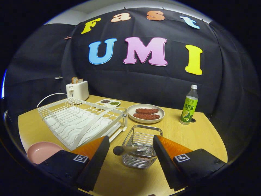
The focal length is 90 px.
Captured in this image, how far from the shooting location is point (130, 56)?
24.86 inches

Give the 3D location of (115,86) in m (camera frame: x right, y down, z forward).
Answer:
(-0.124, -0.106, 0.732)

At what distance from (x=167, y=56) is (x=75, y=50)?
98.6cm

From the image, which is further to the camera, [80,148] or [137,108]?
[137,108]

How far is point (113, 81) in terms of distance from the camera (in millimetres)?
724

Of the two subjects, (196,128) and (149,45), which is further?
(149,45)

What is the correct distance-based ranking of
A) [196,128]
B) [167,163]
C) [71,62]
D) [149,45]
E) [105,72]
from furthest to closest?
[71,62]
[105,72]
[149,45]
[196,128]
[167,163]

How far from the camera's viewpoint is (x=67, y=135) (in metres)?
0.236

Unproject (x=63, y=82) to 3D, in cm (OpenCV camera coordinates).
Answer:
(-83.6, -22.9, 85.4)

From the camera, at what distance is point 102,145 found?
0.102m

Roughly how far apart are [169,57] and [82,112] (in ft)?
2.345

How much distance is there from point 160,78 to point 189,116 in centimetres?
39.5

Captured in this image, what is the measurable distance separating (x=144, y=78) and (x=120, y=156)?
59.5cm

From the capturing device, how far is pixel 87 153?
75 millimetres

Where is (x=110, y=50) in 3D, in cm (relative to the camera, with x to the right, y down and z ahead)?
(-17.0, -46.6, 65.8)

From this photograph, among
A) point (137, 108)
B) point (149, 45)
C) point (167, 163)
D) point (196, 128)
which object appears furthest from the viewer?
point (149, 45)

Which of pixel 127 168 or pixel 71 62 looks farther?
pixel 71 62

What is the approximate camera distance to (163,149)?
9.0cm

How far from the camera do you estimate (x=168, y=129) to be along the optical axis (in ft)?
1.046

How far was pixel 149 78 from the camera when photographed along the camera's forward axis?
643 millimetres

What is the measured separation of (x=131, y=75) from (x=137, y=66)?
0.099 metres

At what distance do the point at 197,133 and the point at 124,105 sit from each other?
0.451 meters

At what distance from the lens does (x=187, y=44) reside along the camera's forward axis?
481 mm
